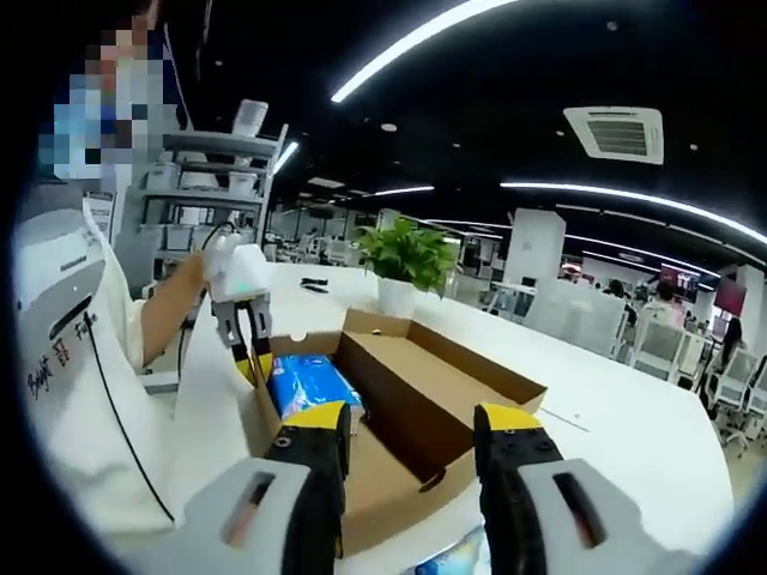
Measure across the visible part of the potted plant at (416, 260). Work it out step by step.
True span ≈ 26.2 cm
Edge pixels: (377, 275), (449, 248)
Span in pixels = √((449 - 377)² + (275 - 248)²) = 77 px
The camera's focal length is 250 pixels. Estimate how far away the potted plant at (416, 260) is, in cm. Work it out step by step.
Distance = focal length · true span / span in pixels = 250 · 26.2 / 77 = 85.1 cm
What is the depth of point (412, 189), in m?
4.96
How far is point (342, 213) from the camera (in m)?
5.14
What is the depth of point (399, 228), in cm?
81.3
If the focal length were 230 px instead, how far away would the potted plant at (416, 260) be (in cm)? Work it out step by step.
Distance = focal length · true span / span in pixels = 230 · 26.2 / 77 = 78.3 cm
